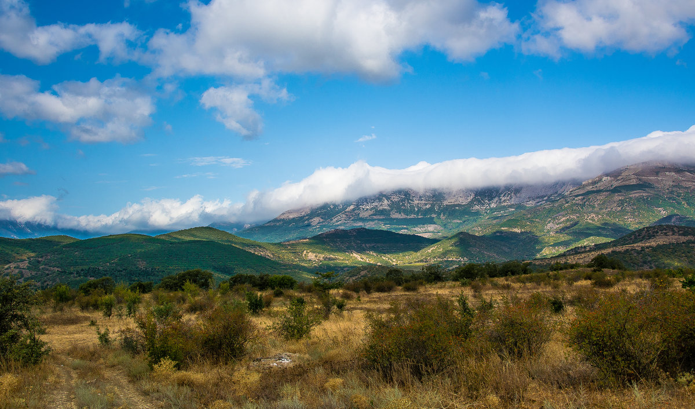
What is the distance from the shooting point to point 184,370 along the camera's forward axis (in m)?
10.2

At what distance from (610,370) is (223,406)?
7981mm

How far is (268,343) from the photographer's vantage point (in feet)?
45.2

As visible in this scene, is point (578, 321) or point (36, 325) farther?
point (36, 325)

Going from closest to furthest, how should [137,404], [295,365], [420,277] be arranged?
[137,404]
[295,365]
[420,277]

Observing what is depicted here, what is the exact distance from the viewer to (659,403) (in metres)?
5.23

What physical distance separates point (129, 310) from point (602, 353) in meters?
28.0

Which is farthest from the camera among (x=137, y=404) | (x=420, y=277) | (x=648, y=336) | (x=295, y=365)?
(x=420, y=277)

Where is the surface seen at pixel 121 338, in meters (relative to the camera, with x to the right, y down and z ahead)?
(-10.24, 6.06, 14.81)

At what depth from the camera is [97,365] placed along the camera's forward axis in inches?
464

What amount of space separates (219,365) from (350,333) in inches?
229

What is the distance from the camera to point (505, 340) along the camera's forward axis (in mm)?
8828

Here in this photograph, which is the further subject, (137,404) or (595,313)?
(137,404)

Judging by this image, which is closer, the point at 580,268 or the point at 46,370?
the point at 46,370

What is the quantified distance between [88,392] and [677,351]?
44.3 feet

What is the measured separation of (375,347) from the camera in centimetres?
854

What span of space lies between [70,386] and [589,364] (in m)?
13.6

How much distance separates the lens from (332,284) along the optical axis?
39.3 m

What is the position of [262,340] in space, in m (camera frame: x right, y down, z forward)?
(-3.62, 5.80, 13.93)

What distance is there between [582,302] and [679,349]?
5.01 m

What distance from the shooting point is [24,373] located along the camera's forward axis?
955cm

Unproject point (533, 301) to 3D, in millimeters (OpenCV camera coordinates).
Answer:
(6614, 3457, 11625)

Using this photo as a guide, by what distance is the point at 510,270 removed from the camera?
58.1m
